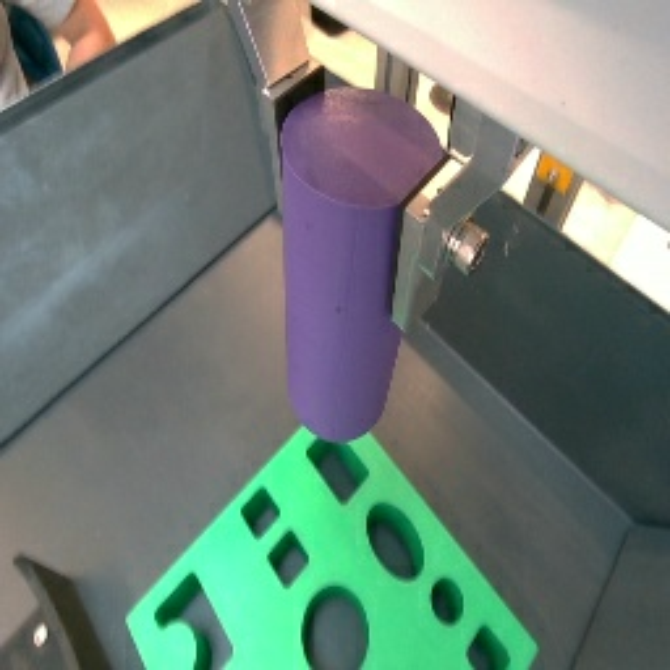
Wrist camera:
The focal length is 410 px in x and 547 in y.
Looking at pixel (x=352, y=367) and pixel (x=425, y=446), what sits nearer the lens is pixel (x=352, y=367).
Pixel (x=642, y=396) appears at a camera distance of 34.0 cm.
In camera coordinates, pixel (x=119, y=626) has a depth of 35.9 cm.
Pixel (x=425, y=446) lies at a distance from pixel (x=352, y=367) of about 30.8 cm.
The photo places pixel (x=587, y=587) at a depth of 37.2 cm.
Relative to the camera, pixel (x=372, y=367) sits at a depth of 15.3 cm.
The range from the camera to pixel (x=488, y=307) is 42.3 cm.
Pixel (x=119, y=626) lies at a distance from pixel (x=372, y=367) of about 34.3 cm.
